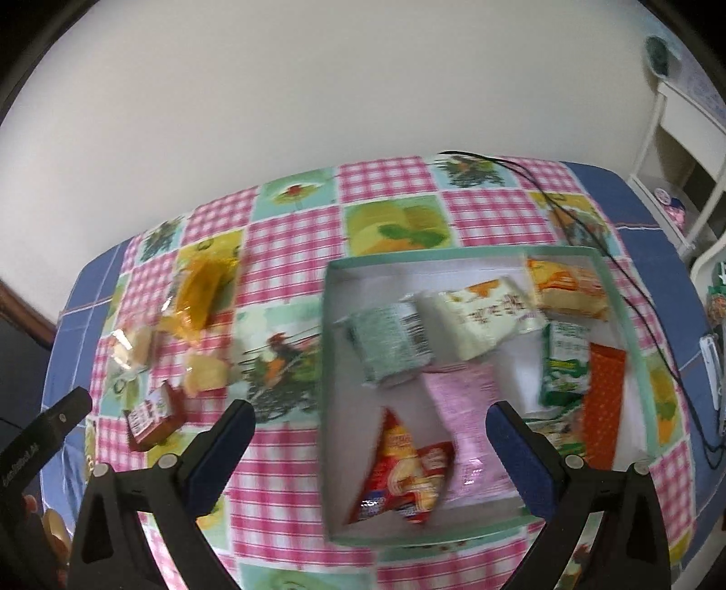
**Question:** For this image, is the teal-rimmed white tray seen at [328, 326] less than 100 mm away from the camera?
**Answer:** no

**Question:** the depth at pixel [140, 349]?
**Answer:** 235 mm

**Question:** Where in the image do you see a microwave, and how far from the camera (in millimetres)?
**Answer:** not in the image

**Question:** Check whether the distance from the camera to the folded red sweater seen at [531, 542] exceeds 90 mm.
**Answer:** not in the image

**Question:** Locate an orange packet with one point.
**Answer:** [200, 299]

